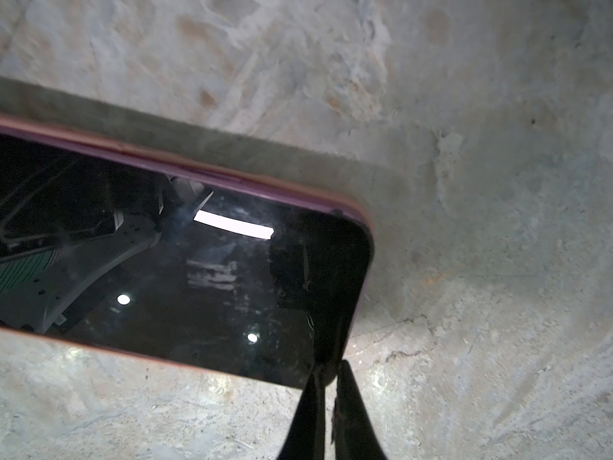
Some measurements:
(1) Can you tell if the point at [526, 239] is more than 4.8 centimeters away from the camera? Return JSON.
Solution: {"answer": true}
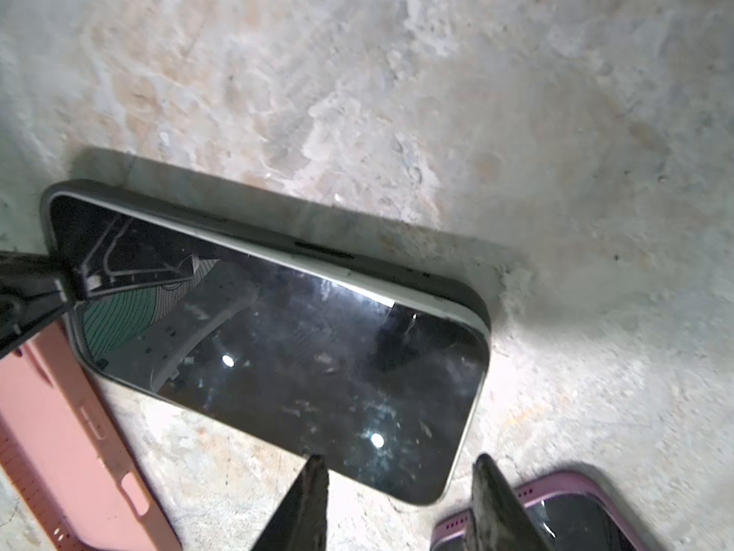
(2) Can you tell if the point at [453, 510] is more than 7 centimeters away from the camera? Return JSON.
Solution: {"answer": true}
